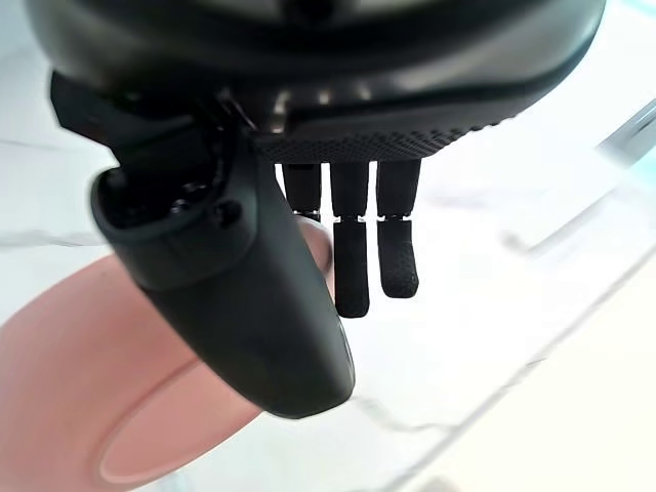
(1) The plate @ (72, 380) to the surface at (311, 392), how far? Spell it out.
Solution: sixty-five millimetres
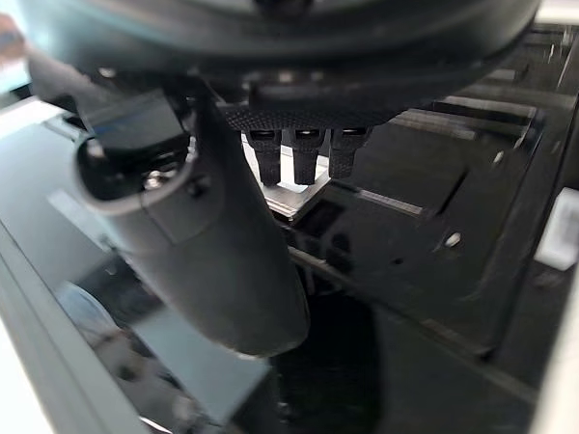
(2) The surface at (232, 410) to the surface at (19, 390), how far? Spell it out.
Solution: one hundred twenty-one millimetres
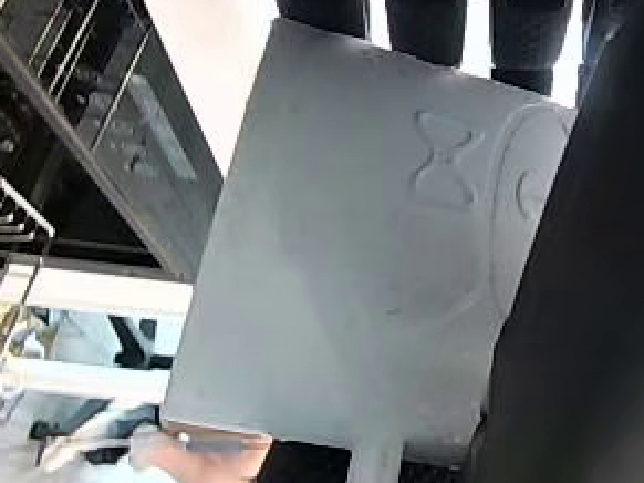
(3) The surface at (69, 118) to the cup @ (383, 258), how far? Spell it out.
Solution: four hundred eight millimetres
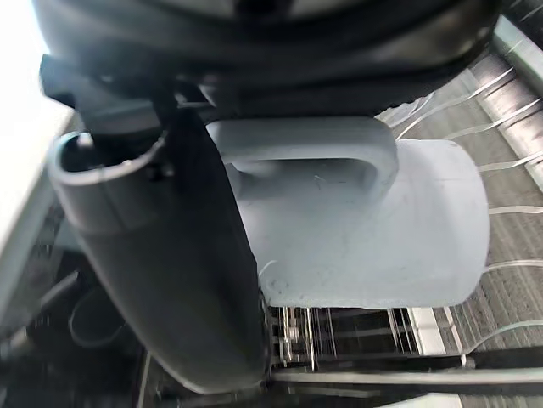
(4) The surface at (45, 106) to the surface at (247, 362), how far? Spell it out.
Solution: three hundred two millimetres
